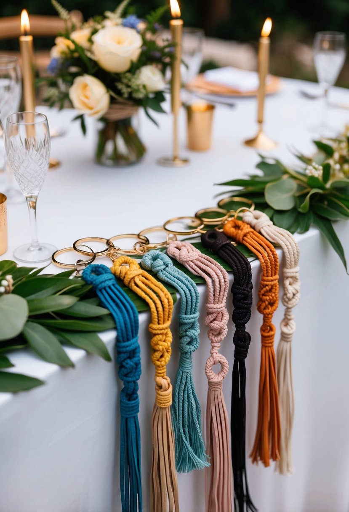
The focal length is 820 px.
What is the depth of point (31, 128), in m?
0.923
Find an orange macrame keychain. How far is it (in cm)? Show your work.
Pixel: (268, 333)
Edges: (247, 225), (268, 464)
Apparent size = √((268 - 247)² + (464 - 225)²) = 240 px
Actual size ≈ 29.8 cm
Depth = focal length × actual size / apparent size = 820 × 29.8 / 240 = 101.8 cm
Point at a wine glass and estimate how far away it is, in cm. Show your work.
Pixel: (30, 172)
Edges: (25, 112), (35, 262)
Apparent size = √((35 - 25)² + (262 - 112)²) = 150 px
Actual size ≈ 17.3 cm
Depth = focal length × actual size / apparent size = 820 × 17.3 / 150 = 94.6 cm
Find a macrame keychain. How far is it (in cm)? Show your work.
Pixel: (285, 327)
Edges: (265, 214), (289, 472)
Apparent size = √((289 - 265)² + (472 - 214)²) = 259 px
Actual size ≈ 32.8 cm
Depth = focal length × actual size / apparent size = 820 × 32.8 / 259 = 103.8 cm
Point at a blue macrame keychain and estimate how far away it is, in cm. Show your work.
Pixel: (185, 374)
Edges: (165, 254), (194, 469)
Apparent size = √((194 - 165)² + (469 - 254)²) = 217 px
Actual size ≈ 24.7 cm
Depth = focal length × actual size / apparent size = 820 × 24.7 / 217 = 93.3 cm
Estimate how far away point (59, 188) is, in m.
1.213
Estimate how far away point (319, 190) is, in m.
1.084
